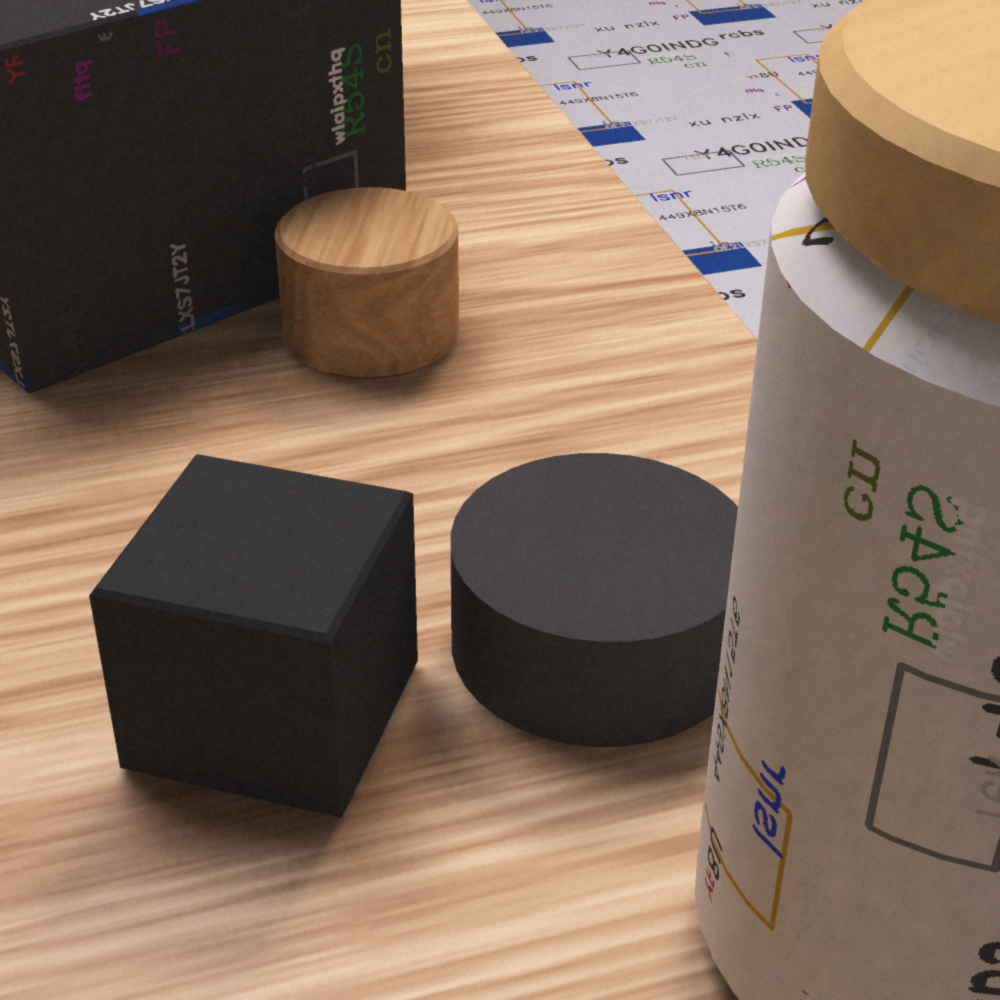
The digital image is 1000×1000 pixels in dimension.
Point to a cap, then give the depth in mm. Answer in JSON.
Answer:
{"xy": [592, 597], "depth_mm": 246}

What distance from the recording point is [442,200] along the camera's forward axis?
39.9 centimetres

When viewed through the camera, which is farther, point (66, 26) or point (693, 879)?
point (66, 26)

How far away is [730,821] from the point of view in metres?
0.197

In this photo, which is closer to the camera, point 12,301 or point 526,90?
point 12,301

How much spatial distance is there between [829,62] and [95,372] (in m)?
0.215

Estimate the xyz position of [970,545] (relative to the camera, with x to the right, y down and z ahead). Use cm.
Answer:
(4.2, 0.4, 14.9)

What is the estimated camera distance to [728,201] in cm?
174.6

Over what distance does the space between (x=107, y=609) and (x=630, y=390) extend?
0.449 ft

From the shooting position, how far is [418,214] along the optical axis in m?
0.337

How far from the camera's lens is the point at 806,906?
187 millimetres

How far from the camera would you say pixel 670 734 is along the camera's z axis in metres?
0.252

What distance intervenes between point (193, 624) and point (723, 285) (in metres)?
1.419

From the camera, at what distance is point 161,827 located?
23.7 cm

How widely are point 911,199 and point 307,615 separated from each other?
0.109 meters

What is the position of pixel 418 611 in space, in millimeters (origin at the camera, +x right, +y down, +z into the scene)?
(-14, 19, 276)

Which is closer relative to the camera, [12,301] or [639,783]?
[639,783]

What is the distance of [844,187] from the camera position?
148mm
